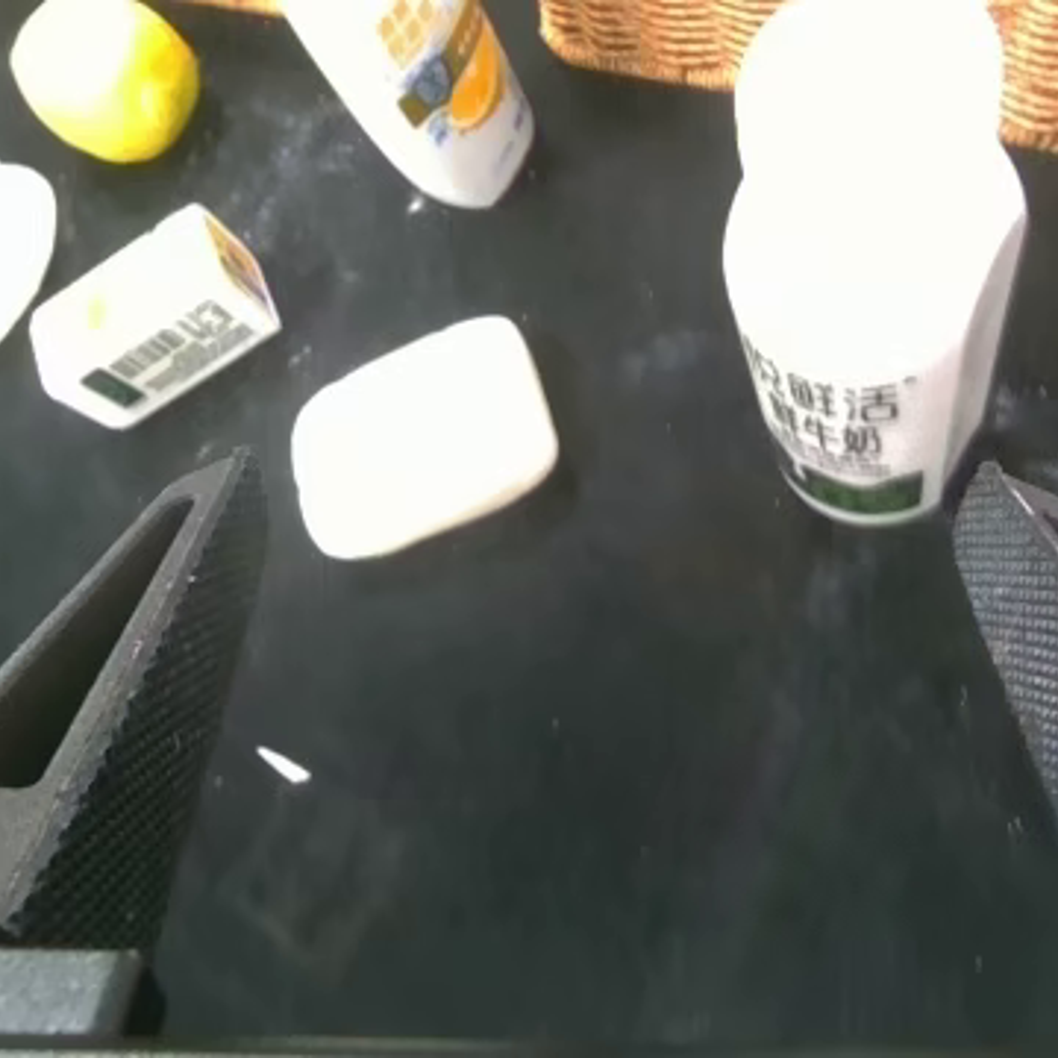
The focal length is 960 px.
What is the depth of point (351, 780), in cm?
30.1
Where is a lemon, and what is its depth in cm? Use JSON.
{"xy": [107, 69], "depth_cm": 37.6}
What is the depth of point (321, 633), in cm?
32.0
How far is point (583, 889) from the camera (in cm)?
26.6
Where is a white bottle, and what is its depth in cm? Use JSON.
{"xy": [877, 216], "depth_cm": 16.1}
